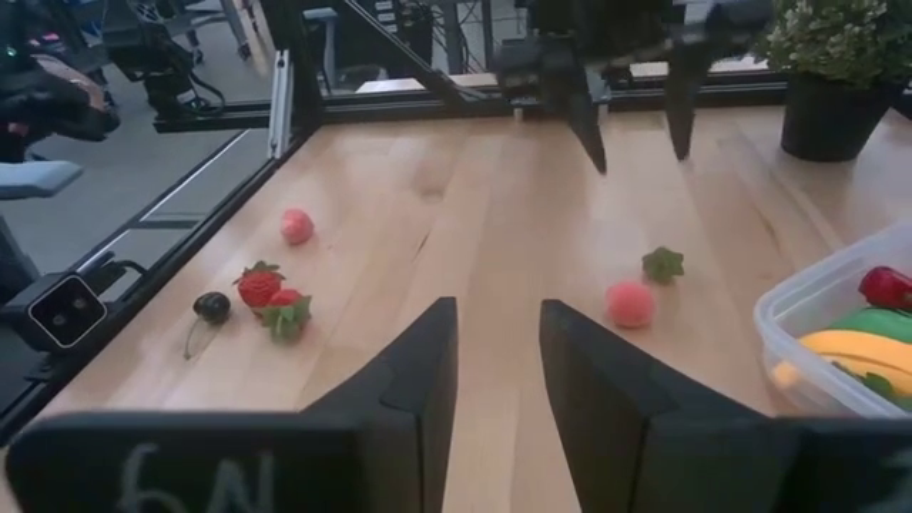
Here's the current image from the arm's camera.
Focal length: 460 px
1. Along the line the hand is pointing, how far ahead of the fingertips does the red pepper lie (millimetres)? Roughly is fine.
143 mm.
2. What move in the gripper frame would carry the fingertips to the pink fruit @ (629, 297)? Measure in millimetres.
Right 106 mm, down 78 mm, forward 180 mm.
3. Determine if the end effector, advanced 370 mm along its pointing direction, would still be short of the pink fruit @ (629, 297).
No.
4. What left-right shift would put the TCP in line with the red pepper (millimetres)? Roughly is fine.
Right 238 mm.
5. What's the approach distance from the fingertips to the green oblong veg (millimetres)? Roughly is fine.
129 mm.
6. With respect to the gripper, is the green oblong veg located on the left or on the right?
Right.
